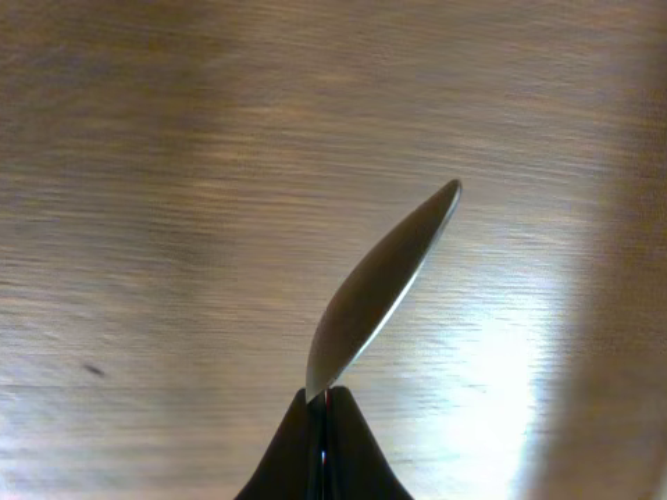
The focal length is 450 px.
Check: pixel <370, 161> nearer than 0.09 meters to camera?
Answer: no
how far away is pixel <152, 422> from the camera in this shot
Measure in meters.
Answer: 0.123
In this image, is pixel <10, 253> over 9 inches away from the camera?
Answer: no
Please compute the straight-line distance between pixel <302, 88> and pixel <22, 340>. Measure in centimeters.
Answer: 9.1
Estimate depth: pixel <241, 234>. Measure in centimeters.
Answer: 11.1
